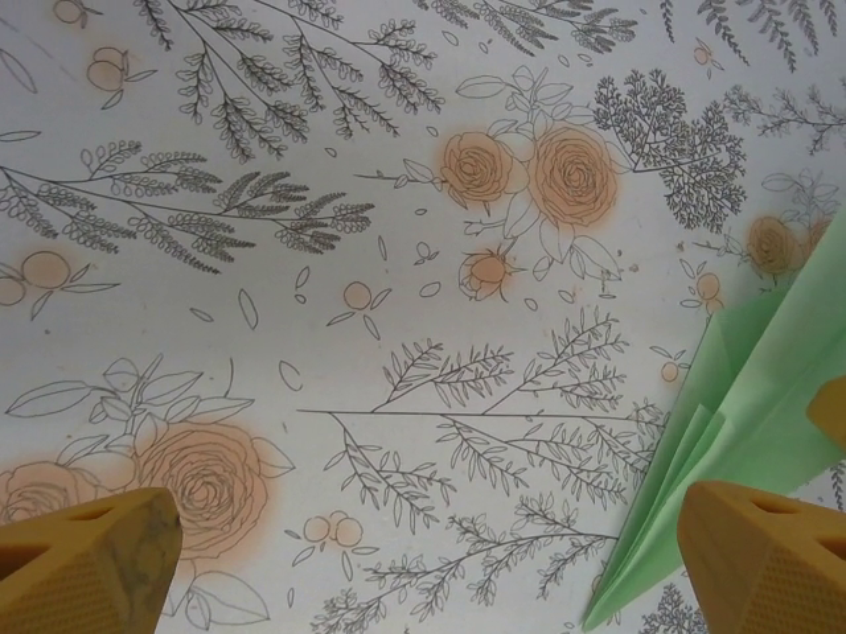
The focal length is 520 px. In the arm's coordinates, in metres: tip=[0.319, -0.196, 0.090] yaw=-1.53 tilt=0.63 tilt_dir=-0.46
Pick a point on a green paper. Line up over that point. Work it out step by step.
Green paper: at (750, 449)
Spot straight below the gripper: (346, 447)
Gap right in the picture ≈ 0.167 m
Gap up in the picture ≈ -0.011 m
Picture right, in the arm's axes = (cos(yaw), sin(yaw)) = (cos(-1.53), sin(-1.53)) = (0.041, -0.999)
Picture up, in the arm's axes = (-sin(yaw), cos(yaw)) = (0.999, 0.041)
Move = gap right · picture right + gap up · picture up = 0.167 · (0.041, -0.999) + (-0.011) · (0.999, 0.041) = (-0.004, -0.167) m
Goal = tip + move = (0.319, -0.196) + (-0.004, -0.167) = (0.315, -0.363) m
Length of the move = √((-0.004)² + (-0.167)²) = 0.167 m
Lined up already (within 0.02 m)? 0.167 ≥ 0.02, so no
